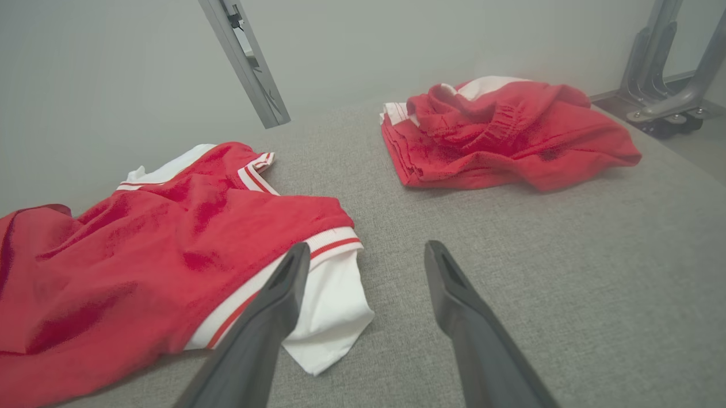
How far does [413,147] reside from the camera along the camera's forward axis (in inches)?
10.10

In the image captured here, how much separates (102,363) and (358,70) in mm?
673

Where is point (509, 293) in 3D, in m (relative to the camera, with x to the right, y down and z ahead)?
(0.081, 0.050, 0.157)

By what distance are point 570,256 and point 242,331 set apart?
0.178 metres

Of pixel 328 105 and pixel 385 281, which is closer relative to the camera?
pixel 385 281

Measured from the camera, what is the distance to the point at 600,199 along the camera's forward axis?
0.619 feet

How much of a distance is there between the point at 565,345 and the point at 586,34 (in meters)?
0.868

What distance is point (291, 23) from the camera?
593 millimetres

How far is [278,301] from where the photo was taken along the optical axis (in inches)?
3.04

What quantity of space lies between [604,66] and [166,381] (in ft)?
3.528

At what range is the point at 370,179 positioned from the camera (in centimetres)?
25.3

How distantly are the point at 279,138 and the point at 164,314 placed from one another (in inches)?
10.32

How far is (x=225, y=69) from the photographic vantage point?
62.2cm

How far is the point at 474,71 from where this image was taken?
707 millimetres

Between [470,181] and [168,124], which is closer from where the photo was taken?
[470,181]

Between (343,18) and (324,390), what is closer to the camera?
(324,390)

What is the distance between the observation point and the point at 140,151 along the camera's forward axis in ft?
2.326

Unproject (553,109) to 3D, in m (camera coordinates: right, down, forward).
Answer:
(0.144, -0.072, 0.212)

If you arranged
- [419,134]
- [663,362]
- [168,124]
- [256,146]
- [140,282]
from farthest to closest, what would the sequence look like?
[168,124]
[256,146]
[419,134]
[140,282]
[663,362]

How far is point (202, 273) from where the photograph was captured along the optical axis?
0.168 m

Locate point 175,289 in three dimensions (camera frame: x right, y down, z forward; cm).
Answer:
(-10.7, 4.9, 15.9)

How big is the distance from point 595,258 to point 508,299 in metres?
0.057

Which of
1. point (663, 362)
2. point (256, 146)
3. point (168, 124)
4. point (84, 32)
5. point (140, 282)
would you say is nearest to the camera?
point (663, 362)
